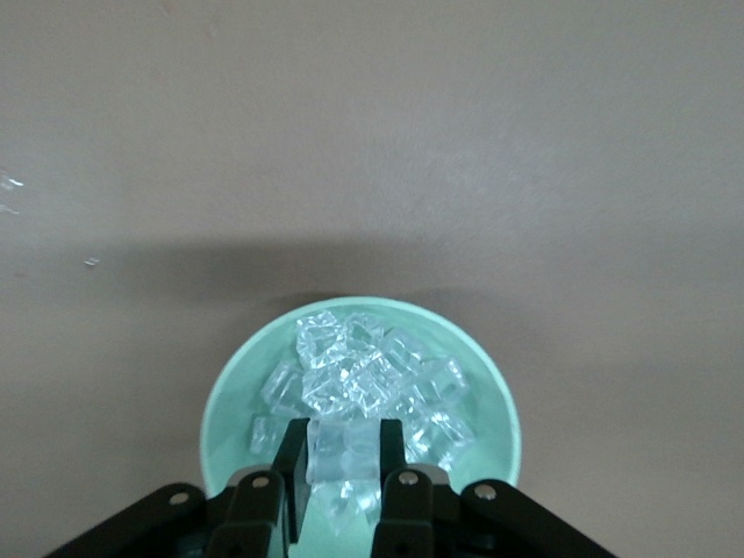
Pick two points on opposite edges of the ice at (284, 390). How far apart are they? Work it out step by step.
Real size ≈ 2.0 cm
Edge pixels: (262, 395), (303, 387)
Size in the image = √((303 − 262)² + (395 − 387)²) = 42 px
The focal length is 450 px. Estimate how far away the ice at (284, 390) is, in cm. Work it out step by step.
Depth = focal length × real size ÷ size in the image = 450 × 2.0 ÷ 42 = 21.4 cm
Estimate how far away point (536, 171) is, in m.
0.226
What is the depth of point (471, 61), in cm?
21.9
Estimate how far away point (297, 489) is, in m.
0.130
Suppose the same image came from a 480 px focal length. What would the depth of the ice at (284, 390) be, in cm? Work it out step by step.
Depth = focal length × real size ÷ size in the image = 480 × 2.0 ÷ 42 = 22.9 cm
